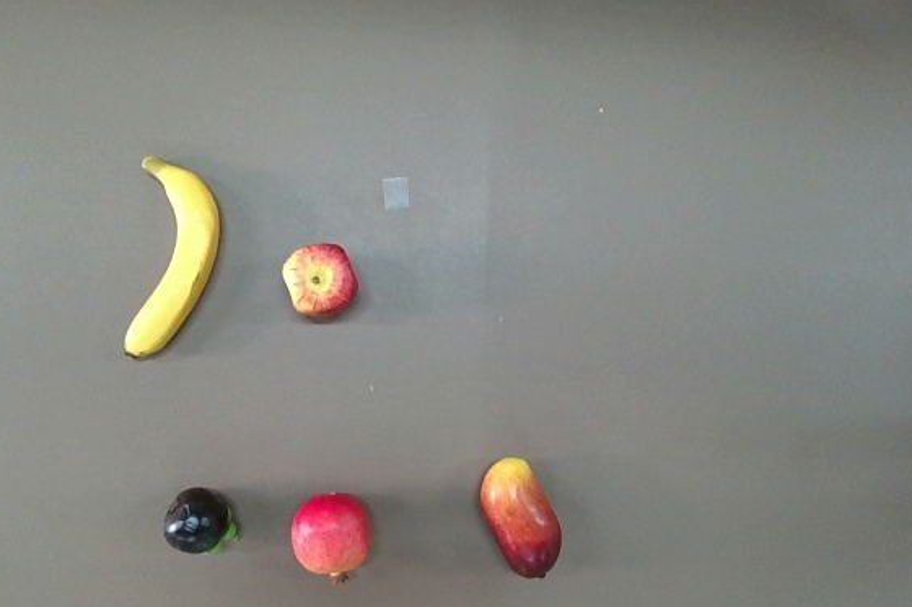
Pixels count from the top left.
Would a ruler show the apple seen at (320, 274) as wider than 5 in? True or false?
false
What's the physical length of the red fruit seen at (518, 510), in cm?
approximately 11.1 cm
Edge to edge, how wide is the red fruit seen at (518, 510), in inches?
approximately 2.3 in
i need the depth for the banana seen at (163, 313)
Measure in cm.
approximately 59.6 cm
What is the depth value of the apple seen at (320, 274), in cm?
approximately 56.6 cm
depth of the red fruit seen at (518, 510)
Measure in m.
approximately 0.590 m
